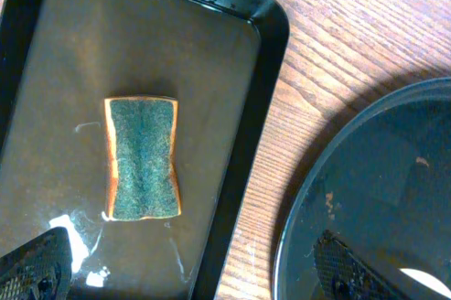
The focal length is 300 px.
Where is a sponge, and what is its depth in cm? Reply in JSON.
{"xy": [143, 159], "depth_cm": 22.3}
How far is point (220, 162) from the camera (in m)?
0.254
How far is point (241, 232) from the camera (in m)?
0.266
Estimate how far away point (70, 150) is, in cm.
23.0
